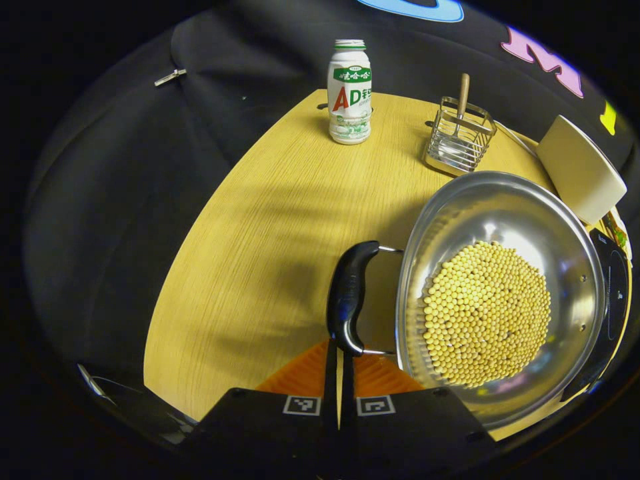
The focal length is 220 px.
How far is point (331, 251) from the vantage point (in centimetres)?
19.0

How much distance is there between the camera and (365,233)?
0.648 feet

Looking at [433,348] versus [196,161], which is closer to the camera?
[433,348]

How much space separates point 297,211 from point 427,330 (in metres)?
0.177

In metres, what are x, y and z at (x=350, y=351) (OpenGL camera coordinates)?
(0.016, -0.073, -0.107)

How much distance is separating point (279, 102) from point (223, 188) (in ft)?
1.476

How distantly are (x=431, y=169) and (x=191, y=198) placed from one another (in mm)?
619

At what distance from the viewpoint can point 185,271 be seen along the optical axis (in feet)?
0.615

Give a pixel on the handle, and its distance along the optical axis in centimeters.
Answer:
(347, 297), 11.6 centimeters

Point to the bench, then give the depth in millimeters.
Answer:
[260,220], 210 millimeters

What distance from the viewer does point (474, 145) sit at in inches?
7.17

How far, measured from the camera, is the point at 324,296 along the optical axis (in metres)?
0.170

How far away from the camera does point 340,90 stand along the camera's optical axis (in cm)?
18.5

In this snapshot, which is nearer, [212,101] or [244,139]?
[212,101]

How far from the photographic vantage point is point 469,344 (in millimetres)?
133

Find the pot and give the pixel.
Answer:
(500, 293)

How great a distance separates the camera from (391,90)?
41.2 cm

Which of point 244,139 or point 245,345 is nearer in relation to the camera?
point 245,345

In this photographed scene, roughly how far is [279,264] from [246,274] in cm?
3.2

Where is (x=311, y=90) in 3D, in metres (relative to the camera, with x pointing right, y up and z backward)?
(-0.034, 0.447, -0.430)
